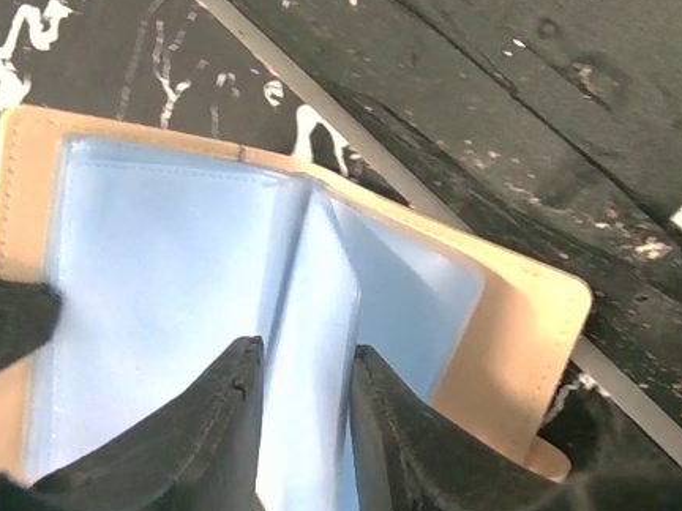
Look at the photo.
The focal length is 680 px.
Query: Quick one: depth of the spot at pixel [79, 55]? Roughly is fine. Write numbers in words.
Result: two hundred thirty-four millimetres
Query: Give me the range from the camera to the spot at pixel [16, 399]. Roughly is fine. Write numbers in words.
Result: one hundred seventy-one millimetres
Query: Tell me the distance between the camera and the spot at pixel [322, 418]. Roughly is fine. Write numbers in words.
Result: one hundred forty-five millimetres
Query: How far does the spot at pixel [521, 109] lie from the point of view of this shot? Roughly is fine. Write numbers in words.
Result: one hundred sixty-four millimetres
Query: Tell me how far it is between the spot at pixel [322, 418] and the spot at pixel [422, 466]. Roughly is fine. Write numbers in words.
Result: sixty-eight millimetres
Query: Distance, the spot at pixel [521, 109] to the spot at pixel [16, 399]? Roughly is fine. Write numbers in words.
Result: one hundred forty-five millimetres
